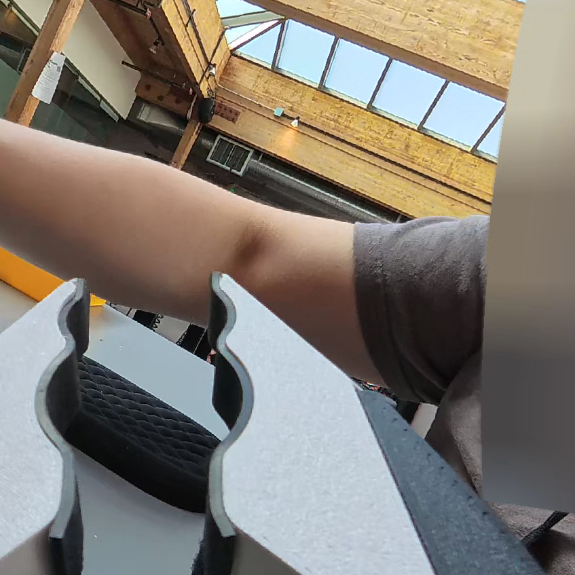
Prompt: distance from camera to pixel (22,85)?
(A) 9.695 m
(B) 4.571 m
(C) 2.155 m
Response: B

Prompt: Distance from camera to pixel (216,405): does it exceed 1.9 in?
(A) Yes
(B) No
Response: A

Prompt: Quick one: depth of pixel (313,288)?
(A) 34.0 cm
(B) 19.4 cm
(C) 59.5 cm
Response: A

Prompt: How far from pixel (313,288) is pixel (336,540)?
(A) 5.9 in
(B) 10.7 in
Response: B

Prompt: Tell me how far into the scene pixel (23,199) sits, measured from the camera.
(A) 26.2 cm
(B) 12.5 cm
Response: A

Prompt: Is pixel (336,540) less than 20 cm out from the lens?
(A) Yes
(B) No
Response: A

